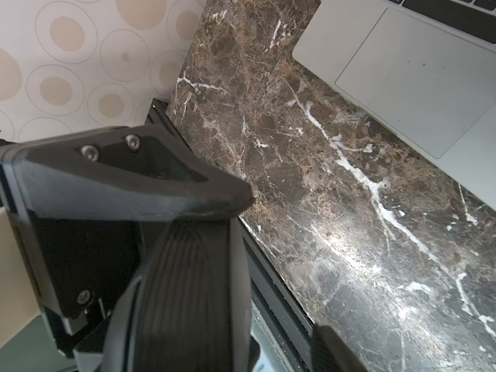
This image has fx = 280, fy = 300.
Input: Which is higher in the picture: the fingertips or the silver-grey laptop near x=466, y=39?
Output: the silver-grey laptop near x=466, y=39
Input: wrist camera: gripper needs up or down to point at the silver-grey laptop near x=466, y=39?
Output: up
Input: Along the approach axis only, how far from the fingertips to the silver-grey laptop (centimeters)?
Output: 20.4
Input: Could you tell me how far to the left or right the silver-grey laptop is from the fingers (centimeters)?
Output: 20.3 right
